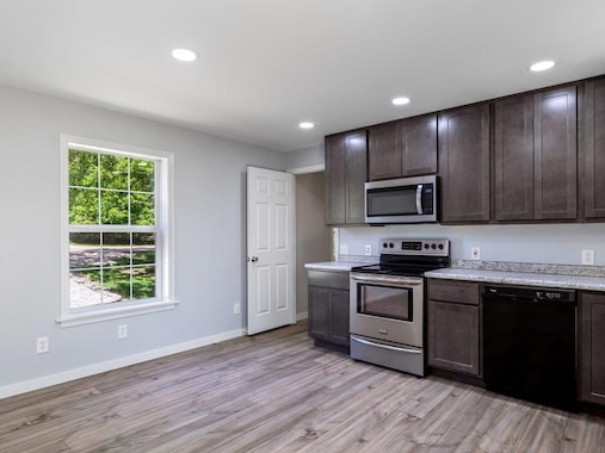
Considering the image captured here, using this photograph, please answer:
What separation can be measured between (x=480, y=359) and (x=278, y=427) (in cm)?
165

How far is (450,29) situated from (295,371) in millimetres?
2928

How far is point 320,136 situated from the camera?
441 centimetres

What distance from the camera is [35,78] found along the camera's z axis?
2.83 metres

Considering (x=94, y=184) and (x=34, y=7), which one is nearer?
(x=34, y=7)

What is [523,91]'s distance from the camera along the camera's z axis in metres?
2.89

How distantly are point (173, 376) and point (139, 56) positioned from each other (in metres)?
2.59

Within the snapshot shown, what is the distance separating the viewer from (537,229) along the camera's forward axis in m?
3.05

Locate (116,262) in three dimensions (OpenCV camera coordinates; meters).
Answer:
(-1.80, 0.36, 3.65)

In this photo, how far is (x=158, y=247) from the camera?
3952 millimetres

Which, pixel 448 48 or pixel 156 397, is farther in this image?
pixel 156 397

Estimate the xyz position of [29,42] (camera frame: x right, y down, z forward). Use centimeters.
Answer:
(-164, -111, 231)

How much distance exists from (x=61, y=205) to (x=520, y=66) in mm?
3749

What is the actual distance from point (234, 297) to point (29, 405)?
7.08ft

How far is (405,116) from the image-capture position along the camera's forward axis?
3.60 m

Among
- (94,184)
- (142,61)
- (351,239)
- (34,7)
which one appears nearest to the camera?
(34,7)

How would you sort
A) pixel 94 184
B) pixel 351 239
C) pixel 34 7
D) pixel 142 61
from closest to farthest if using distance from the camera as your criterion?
pixel 34 7 → pixel 142 61 → pixel 94 184 → pixel 351 239

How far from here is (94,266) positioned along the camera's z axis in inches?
138

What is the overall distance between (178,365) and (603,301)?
11.5ft

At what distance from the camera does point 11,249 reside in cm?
298

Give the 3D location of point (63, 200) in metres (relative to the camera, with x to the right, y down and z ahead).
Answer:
(-2.03, -0.22, 3.24)

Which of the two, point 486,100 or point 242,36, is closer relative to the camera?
point 242,36

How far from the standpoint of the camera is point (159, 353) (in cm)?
382
